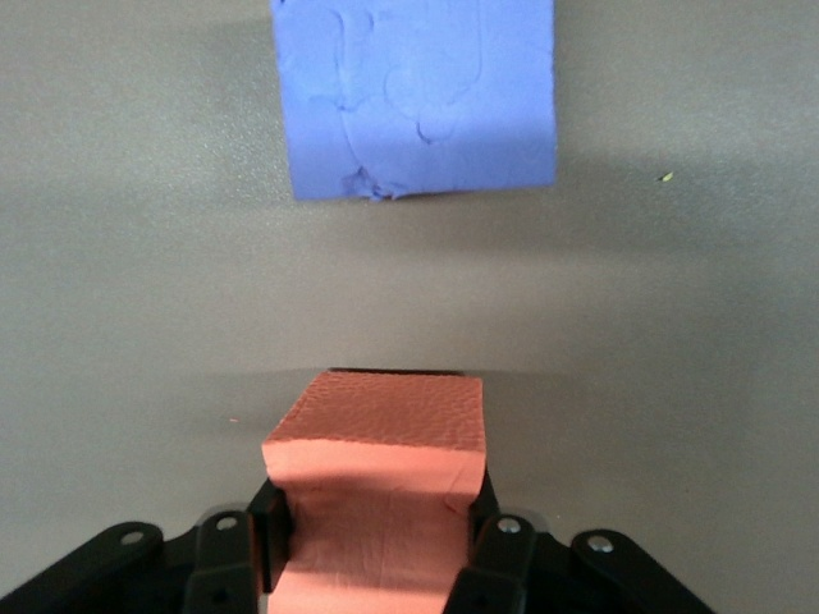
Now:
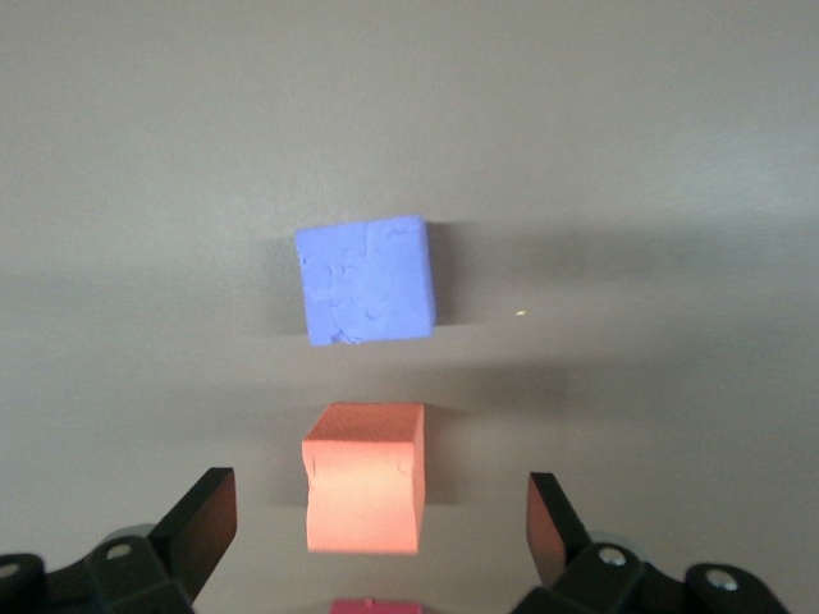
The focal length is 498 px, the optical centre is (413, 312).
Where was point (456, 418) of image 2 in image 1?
[534, 359]
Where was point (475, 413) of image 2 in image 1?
[567, 351]
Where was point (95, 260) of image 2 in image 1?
out of view
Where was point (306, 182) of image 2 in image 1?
out of view
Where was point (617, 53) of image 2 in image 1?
out of view
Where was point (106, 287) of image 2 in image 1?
out of view
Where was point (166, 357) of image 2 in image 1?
[40, 244]
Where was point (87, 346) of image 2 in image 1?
out of view
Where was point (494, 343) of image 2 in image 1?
[613, 232]
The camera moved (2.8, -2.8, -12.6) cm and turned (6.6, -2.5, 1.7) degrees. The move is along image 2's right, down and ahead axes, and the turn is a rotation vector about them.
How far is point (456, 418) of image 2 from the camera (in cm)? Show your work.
Match in image 1: (534, 359)
Lens distortion: small
Corrected for the turn = (534, 359) rotated by (-6.6, 2.5, -1.7) degrees = (562, 415)
Disparity in x = 562 − 456 = 106 px
Pixels from centre = 562 − 413 = 149 px
Depth = (focal length × move right − pixels from centre × move ahead) / disparity = (498 × 2.8 − 149 × (-12.6)) / 106 = (1394.4 − (-1877.4)) / 106 = 3271.8 / 106 = 30.9 cm
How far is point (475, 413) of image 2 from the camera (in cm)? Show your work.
Match in image 1: (567, 351)
Lens distortion: small
Corrected for the turn = (567, 351) rotated by (-6.6, 2.5, -1.7) degrees = (596, 405)
Disparity in x = 596 − 475 = 121 px
Pixels from centre = 596 − 413 = 183 px
Depth = (focal length × move right − pixels from centre × move ahead) / disparity = (498 × 2.8 − 183 × (-12.6)) / 121 = (1394.4 − (-2305.8)) / 121 = 3700.2 / 121 = 30.6 cm
